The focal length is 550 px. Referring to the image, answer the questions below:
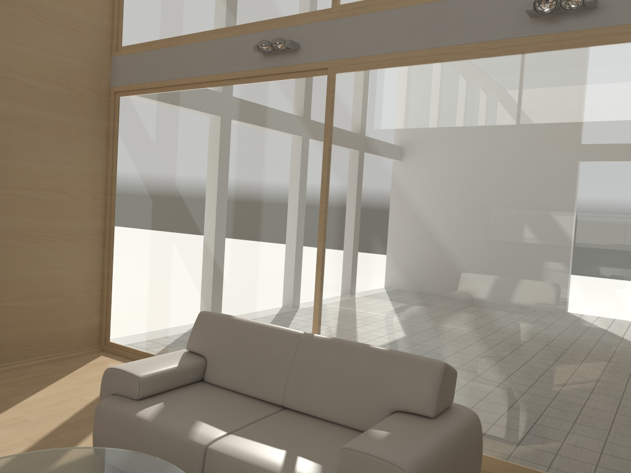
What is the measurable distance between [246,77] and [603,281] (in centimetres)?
308

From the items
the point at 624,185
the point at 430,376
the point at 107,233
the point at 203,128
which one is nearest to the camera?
the point at 430,376

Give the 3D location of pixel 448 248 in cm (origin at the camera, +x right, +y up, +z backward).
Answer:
(87, -8, -358)

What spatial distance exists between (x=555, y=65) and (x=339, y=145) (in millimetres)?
1524

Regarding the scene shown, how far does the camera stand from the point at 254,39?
4477mm

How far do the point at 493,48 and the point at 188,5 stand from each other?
114 inches

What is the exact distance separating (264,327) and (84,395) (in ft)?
6.30

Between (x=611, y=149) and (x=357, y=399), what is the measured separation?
6.47 feet

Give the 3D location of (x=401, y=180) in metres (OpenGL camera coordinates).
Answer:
(0.59, 0.38, -3.76)

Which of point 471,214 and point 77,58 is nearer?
point 471,214

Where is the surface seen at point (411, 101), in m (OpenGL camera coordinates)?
(0.65, 0.92, -3.71)

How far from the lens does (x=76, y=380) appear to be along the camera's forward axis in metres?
4.68

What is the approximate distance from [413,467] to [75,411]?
281 centimetres

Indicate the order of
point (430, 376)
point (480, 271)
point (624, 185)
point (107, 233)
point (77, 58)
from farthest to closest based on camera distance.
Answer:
point (107, 233), point (77, 58), point (480, 271), point (624, 185), point (430, 376)

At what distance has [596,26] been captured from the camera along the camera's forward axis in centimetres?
308

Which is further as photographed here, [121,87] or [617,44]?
[121,87]

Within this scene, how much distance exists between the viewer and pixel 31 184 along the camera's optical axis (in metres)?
4.95

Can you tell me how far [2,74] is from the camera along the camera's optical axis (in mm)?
4672

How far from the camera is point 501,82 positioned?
11.1ft

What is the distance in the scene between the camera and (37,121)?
4.96 metres

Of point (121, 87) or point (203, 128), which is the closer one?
point (203, 128)

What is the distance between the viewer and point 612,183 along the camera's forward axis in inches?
120

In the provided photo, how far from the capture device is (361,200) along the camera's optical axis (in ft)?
12.9
